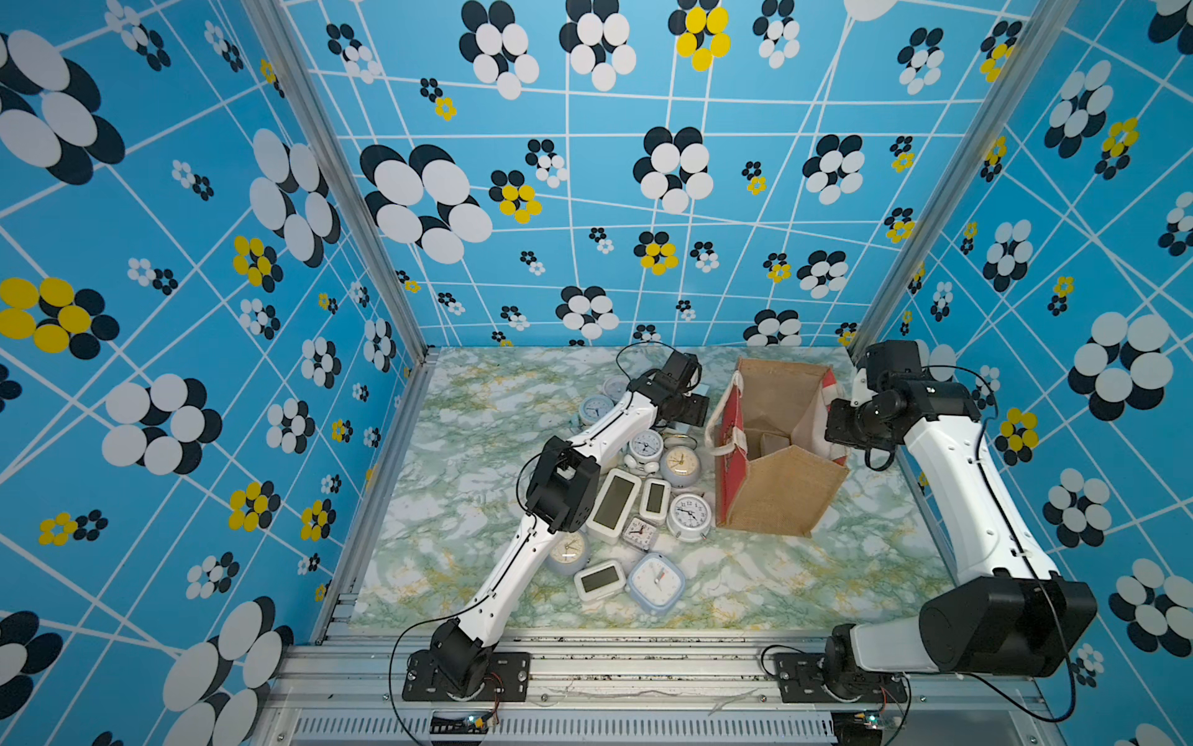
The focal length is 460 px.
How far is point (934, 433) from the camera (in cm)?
50.4
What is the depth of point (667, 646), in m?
0.804
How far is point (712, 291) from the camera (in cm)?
112.3
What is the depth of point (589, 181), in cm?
92.6
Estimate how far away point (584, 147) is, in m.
0.876
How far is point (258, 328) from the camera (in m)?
0.713
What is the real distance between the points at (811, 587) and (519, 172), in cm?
97.2
